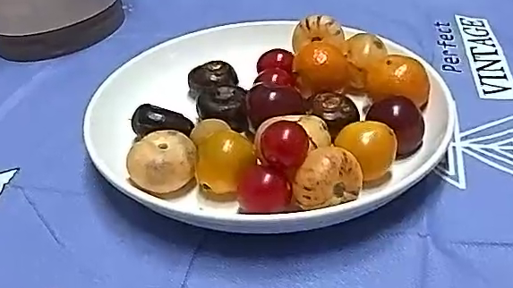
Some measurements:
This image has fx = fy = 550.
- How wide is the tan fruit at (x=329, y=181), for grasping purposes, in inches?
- 1.5 in
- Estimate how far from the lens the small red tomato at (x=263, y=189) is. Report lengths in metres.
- 0.308 m
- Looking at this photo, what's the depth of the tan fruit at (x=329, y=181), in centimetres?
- 30.2 cm
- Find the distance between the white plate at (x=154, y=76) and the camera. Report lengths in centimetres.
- 44.1 cm
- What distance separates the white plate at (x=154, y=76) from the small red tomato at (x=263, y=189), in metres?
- 0.185 m
